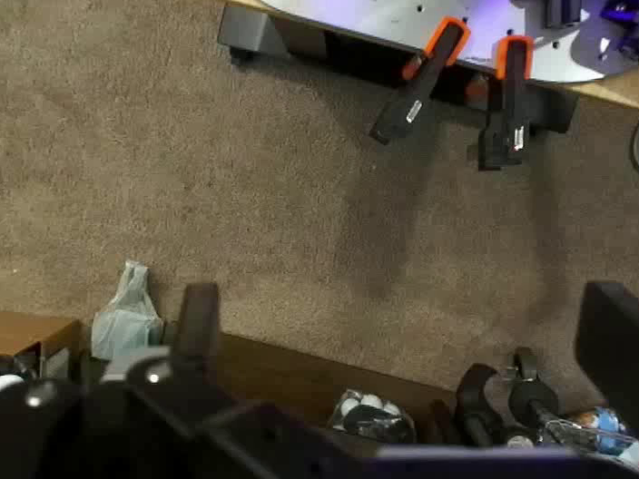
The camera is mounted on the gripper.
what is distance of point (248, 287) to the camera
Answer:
about 1.50 m
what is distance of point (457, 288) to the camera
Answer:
about 1.48 m
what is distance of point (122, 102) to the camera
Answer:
about 1.45 m
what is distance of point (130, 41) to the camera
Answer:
about 1.44 m
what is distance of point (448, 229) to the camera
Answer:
about 1.46 m
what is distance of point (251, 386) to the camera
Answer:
about 1.52 m
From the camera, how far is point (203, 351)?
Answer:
about 0.13 m
